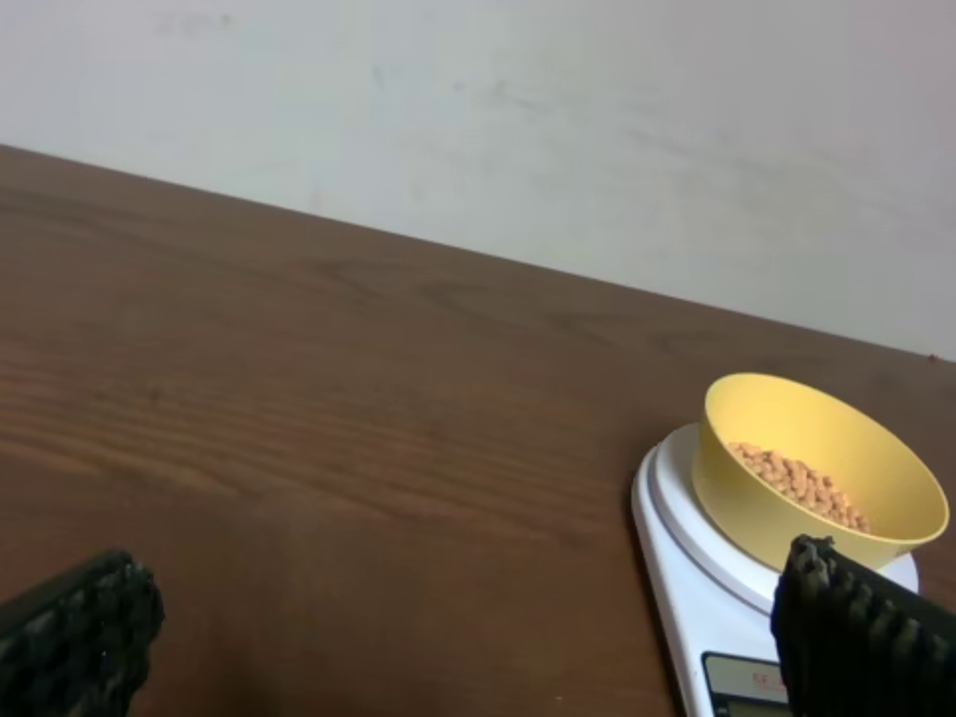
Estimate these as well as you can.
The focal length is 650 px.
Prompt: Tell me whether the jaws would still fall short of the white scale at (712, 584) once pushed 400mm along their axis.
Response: No

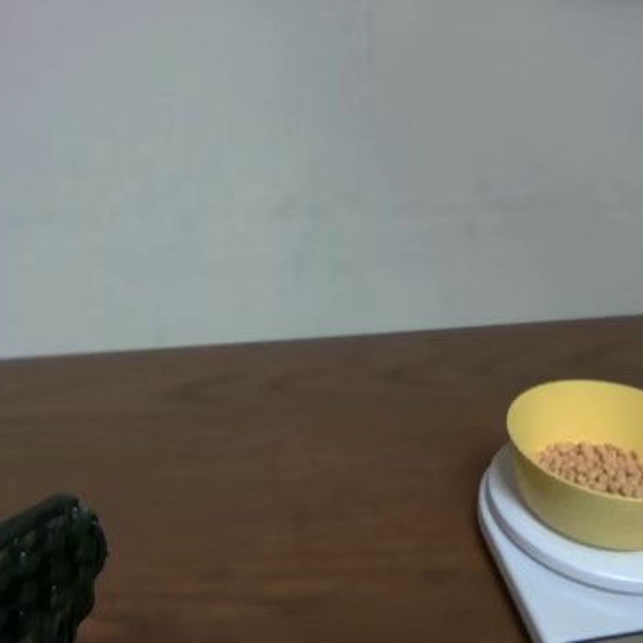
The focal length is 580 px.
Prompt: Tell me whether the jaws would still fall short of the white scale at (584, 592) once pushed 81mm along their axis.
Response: Yes

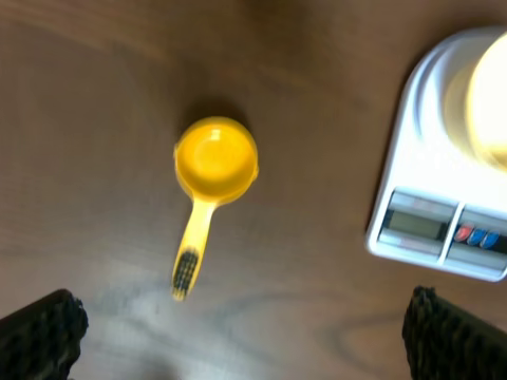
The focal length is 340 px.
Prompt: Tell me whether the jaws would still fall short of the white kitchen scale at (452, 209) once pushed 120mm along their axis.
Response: Yes

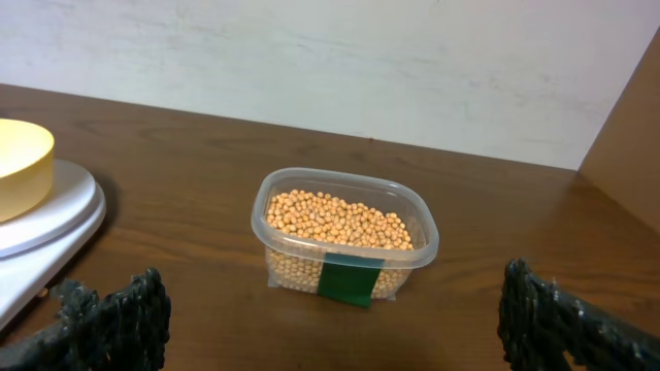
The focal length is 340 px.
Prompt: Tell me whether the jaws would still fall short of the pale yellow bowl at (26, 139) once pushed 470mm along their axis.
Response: No

